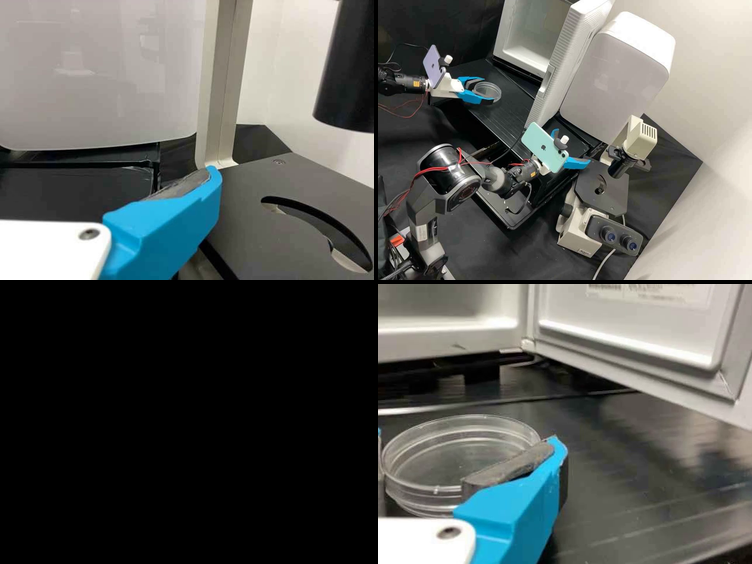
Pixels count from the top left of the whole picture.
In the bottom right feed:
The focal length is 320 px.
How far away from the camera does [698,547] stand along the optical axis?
0.196m

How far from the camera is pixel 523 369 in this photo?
1.703ft

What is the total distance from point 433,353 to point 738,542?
1.192 ft

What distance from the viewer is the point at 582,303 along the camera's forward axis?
379 millimetres

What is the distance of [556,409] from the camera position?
0.374 meters

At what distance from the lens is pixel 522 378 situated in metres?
0.475

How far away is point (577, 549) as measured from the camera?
18.6 cm

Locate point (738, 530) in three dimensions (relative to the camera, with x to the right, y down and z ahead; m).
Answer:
(0.111, 0.068, 0.214)

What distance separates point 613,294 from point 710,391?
144mm

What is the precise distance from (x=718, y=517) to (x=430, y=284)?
0.623 meters

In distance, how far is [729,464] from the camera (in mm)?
290

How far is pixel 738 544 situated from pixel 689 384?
139 millimetres

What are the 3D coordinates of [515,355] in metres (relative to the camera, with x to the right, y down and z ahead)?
(-0.077, -0.108, 0.499)

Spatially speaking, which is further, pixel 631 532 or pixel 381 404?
pixel 381 404

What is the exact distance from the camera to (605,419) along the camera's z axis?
0.359m

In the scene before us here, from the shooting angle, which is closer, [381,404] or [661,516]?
[661,516]

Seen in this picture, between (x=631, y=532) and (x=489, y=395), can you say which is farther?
(x=489, y=395)

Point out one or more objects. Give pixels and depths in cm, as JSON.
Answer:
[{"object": "black bench", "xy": [664, 462], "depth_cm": 28.4}, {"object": "open door", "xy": [643, 354], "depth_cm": 32.0}]
